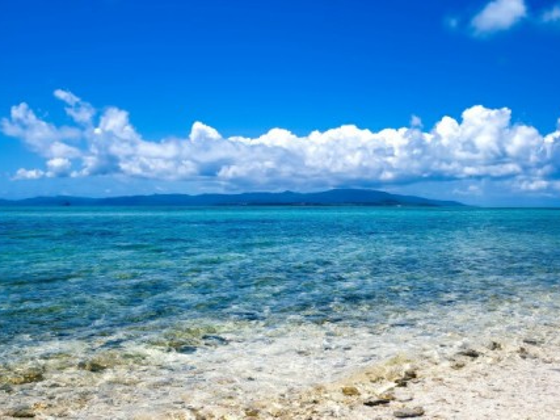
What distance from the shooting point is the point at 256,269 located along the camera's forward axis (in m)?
24.9

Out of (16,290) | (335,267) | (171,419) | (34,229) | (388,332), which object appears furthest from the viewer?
(34,229)

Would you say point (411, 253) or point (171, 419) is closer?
point (171, 419)

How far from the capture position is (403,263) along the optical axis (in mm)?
27759

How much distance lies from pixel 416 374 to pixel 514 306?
311 inches

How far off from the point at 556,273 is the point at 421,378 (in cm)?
1753

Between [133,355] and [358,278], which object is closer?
[133,355]

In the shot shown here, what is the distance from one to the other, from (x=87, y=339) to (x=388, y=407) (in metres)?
7.71

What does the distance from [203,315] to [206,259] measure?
50.2ft

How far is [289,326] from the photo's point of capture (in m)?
13.3

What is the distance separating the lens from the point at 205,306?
1593 cm

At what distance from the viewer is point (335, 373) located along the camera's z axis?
9.45m

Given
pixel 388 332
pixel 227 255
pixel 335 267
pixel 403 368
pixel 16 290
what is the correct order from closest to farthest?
pixel 403 368 < pixel 388 332 < pixel 16 290 < pixel 335 267 < pixel 227 255

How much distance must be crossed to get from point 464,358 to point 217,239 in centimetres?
3878

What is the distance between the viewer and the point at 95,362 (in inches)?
407

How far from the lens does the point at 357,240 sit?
4633 cm

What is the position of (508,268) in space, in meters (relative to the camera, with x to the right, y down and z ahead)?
(11.61, 2.98, 25.21)

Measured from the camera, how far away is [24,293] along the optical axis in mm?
18379

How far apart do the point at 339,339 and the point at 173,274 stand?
1275 centimetres

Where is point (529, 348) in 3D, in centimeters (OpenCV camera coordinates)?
(540, 300, 1071)

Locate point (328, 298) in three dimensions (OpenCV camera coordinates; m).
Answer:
(1.65, 3.00, 17.04)

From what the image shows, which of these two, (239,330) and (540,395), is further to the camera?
(239,330)

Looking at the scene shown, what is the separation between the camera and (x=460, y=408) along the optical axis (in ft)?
24.3
